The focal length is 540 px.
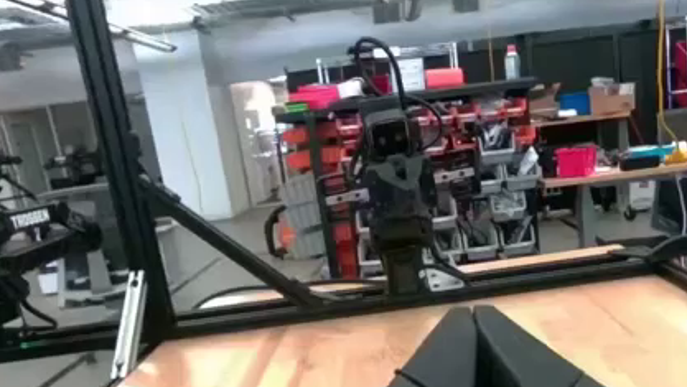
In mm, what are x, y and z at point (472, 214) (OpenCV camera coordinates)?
(574, 96, 2324)

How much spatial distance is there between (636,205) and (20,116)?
533.2 cm

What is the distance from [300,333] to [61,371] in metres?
2.728

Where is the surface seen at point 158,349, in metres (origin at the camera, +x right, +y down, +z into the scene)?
(-0.252, 0.218, 0.763)

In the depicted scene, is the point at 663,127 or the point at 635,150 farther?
the point at 663,127

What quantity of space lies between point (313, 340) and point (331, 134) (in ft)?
6.868

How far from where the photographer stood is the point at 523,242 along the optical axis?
2.319 meters

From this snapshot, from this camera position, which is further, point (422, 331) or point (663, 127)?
point (663, 127)

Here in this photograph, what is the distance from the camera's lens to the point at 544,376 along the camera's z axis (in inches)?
2.67

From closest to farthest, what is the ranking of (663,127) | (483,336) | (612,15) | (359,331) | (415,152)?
(483,336)
(415,152)
(359,331)
(663,127)
(612,15)

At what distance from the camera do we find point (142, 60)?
556.0cm

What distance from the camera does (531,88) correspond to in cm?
231.1

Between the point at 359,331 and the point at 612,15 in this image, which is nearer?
the point at 359,331

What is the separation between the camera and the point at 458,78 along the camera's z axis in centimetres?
251.0

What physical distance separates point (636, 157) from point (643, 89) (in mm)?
1791

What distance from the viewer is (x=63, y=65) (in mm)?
5243

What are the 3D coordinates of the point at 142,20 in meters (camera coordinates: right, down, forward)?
(-1.838, -1.594, 5.398)

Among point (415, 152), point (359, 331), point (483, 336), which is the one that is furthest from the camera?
point (359, 331)

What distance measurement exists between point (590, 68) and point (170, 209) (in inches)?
152.71

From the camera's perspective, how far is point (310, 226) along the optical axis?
3.055 meters

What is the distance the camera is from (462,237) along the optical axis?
7.618 ft

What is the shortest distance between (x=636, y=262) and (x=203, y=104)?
5165mm

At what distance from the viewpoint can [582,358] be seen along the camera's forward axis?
0.513 metres
